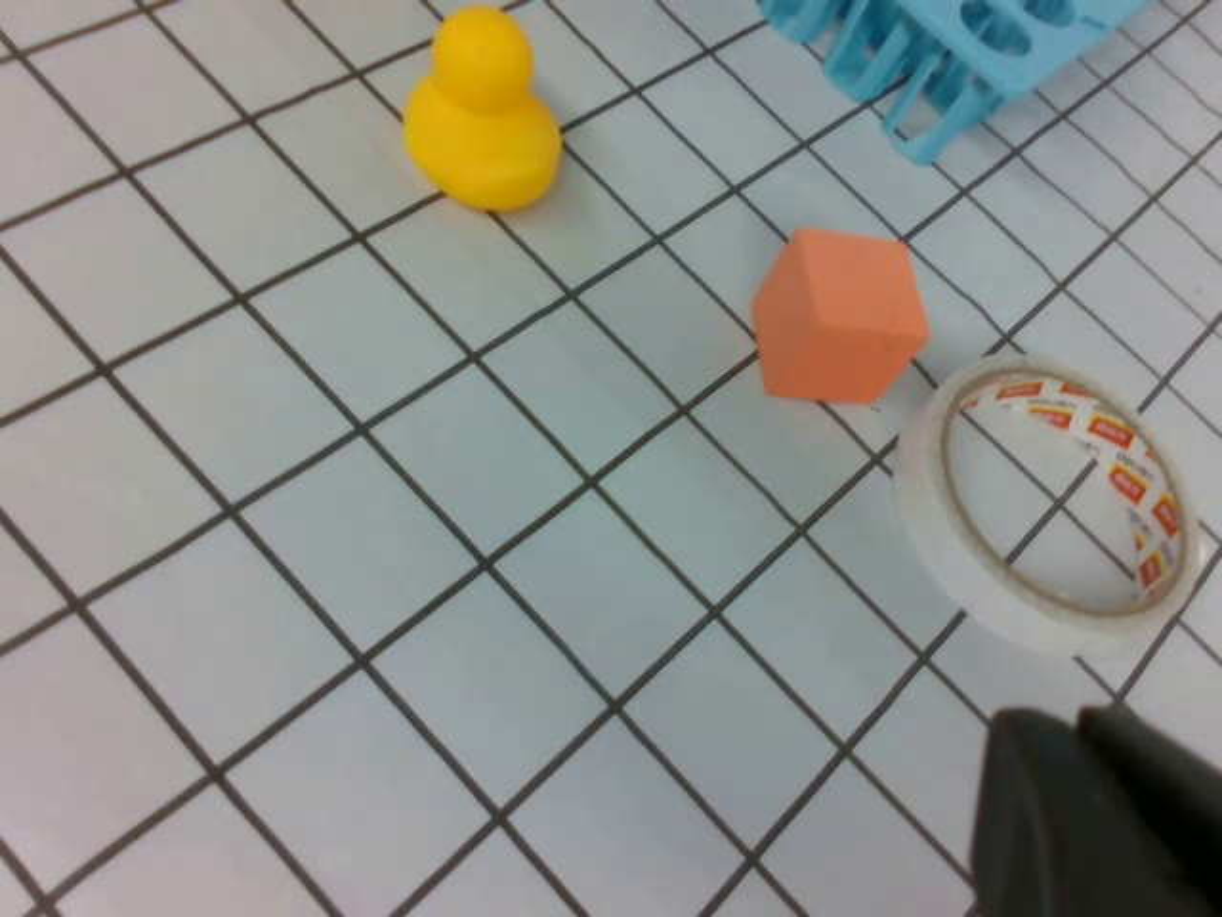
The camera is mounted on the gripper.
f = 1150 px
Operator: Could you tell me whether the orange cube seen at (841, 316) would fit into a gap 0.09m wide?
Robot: Yes.
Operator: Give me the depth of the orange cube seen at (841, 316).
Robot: 0.323m, roughly.
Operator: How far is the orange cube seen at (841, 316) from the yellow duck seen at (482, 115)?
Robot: approx 0.118m
